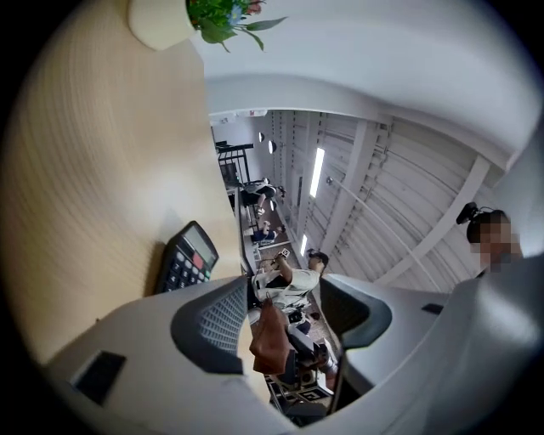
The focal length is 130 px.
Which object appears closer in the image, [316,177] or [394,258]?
[394,258]

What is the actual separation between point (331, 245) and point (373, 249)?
1.282 meters

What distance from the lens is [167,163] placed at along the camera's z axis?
0.190m

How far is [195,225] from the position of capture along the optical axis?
219 mm

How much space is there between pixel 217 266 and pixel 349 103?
1.852 meters

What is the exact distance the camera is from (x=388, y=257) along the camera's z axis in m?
1.849

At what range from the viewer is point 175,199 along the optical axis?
21.6 centimetres

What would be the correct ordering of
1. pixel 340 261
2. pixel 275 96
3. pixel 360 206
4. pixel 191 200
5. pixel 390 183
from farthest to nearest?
1. pixel 340 261
2. pixel 360 206
3. pixel 390 183
4. pixel 275 96
5. pixel 191 200

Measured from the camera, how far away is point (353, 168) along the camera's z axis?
6.772 feet

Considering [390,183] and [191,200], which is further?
[390,183]

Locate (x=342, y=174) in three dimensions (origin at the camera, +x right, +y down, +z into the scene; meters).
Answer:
(1.385, -0.885, 2.755)

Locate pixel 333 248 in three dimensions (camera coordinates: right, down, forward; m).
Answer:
(1.468, 1.020, 3.454)

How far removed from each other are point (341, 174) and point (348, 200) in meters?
0.693

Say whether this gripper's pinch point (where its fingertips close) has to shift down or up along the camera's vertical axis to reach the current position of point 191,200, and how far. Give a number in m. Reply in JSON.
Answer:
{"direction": "up", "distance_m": 0.086}

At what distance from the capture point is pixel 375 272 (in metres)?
2.140

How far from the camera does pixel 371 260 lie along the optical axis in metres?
2.250

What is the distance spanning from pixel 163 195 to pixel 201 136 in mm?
342

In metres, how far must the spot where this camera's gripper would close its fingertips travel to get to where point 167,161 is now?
0.289

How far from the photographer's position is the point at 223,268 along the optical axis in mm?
439

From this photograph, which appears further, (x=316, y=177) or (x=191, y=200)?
(x=316, y=177)

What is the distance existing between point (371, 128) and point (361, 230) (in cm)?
195.5

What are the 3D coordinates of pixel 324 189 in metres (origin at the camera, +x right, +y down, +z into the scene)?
(1.165, -0.659, 3.431)

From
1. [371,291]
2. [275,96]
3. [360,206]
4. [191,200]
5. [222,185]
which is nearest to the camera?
[371,291]

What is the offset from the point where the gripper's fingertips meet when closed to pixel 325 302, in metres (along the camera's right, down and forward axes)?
(0.031, 0.027, -0.011)

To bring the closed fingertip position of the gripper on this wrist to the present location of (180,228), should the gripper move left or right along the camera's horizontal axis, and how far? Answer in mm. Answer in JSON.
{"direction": "left", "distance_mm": 214}

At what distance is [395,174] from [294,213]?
3340 mm

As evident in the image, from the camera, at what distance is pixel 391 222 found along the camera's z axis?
1797 mm
